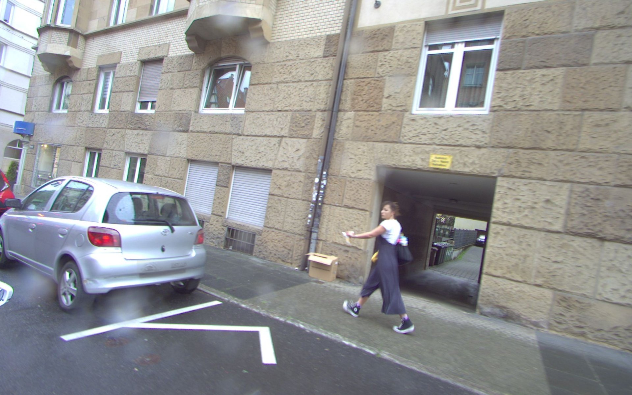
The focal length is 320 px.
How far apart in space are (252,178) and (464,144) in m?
5.09

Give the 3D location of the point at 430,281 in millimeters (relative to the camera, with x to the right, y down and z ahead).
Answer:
(3904, 2517, 11275)

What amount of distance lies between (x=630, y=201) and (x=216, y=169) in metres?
8.68

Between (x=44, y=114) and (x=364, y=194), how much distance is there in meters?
16.6

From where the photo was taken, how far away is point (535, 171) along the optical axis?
524cm

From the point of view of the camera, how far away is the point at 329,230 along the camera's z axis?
23.1ft

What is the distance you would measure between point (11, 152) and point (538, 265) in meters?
41.9

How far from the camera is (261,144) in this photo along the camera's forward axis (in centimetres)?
821

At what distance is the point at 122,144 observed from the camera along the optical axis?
11502 mm

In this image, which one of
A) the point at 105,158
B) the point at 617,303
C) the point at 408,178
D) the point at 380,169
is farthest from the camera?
the point at 105,158

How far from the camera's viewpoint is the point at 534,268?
516 cm

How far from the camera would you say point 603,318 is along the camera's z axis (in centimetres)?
467

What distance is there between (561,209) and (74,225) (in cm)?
668

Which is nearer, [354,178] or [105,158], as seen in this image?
[354,178]

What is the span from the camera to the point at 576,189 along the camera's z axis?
4.95 m

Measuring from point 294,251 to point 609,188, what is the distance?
5.66 metres

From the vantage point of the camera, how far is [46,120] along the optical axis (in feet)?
49.2

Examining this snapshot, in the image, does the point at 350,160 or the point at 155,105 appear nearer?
the point at 350,160

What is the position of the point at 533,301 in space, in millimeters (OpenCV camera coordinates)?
(3406, 1433, 5112)

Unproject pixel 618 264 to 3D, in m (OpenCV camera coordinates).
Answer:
(4.31, 0.80, 4.65)

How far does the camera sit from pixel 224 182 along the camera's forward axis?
8.77 m

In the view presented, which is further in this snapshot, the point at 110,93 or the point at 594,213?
the point at 110,93

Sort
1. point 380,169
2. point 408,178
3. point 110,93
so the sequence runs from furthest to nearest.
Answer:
1. point 110,93
2. point 408,178
3. point 380,169
